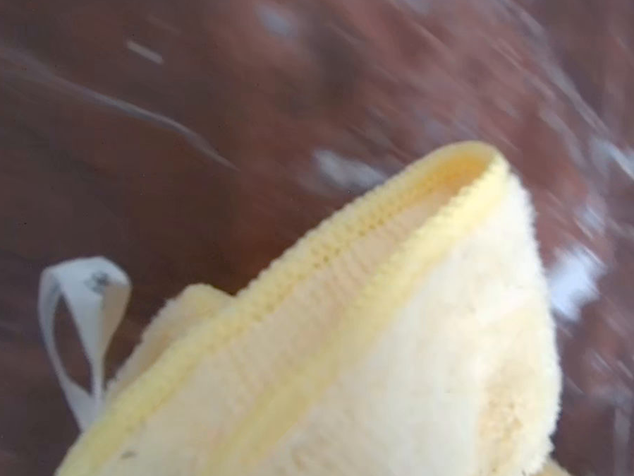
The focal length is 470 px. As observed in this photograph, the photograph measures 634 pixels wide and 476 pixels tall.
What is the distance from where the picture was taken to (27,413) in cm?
9.6

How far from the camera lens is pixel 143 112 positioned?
0.332 ft

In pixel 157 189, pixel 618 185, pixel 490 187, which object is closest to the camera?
pixel 490 187

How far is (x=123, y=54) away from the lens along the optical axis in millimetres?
101

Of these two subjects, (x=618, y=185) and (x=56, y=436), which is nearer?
(x=56, y=436)

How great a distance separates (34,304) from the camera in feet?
0.318

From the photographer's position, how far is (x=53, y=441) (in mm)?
97

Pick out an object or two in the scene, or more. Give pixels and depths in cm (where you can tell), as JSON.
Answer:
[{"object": "folded yellow cloth", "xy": [348, 405]}, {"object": "white tag", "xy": [80, 326], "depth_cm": 9.8}]

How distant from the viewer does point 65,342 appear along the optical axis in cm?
9.8

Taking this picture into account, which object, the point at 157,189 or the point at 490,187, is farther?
the point at 157,189

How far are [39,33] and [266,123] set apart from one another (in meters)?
0.044

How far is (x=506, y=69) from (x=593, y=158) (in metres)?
0.034

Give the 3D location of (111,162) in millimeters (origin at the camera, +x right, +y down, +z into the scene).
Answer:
(-40, -13, 100)

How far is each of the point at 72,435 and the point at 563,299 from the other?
120 mm

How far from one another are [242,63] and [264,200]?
27mm

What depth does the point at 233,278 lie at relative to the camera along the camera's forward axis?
0.105m

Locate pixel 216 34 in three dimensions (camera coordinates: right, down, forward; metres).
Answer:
(-0.020, -0.039, 0.104)

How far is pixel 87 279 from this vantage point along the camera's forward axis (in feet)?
0.324
